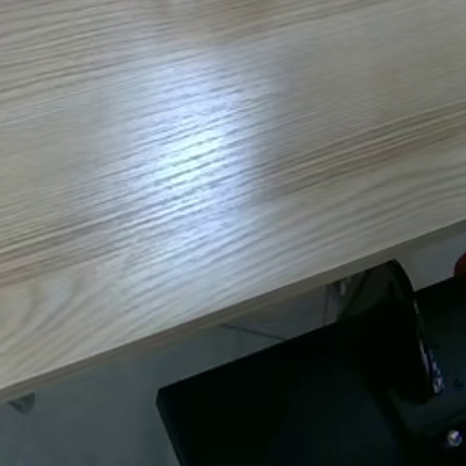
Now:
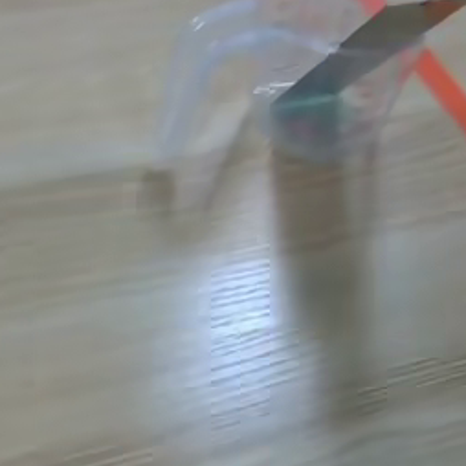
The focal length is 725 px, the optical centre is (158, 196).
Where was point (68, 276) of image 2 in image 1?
[75, 56]
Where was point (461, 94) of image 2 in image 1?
out of view
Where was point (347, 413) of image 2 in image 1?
[363, 161]
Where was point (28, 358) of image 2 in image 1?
[47, 134]
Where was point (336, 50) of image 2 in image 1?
out of view
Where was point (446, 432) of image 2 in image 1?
[455, 171]
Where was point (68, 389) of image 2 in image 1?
[93, 159]
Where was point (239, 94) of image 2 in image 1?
out of view
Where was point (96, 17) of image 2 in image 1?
out of view
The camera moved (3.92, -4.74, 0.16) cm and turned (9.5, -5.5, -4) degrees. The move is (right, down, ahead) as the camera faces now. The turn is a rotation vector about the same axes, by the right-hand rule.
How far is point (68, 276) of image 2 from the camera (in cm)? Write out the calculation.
In image 1: (75, 56)
Lens distortion: small
Corrected for the turn = (75, 56) rotated by (-9.5, 5.5, 4) degrees = (151, 175)
Parallax in y = 175 − 276 = -101 px
Pixels from centre = 175 − 196 = -21 px
Depth = (focal length × move down − pixels from centre × move ahead) / parallax = (725 × (-4.74) − (-21) × 0.16) / (-101) = (-3436.5 − (-3.36)) / (-101) = -3433.14 / (-101) = 34.0 cm
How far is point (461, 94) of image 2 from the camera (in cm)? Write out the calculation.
In image 1: out of view, so can't triangulate
Estimated depth ≈ 43.4 cm
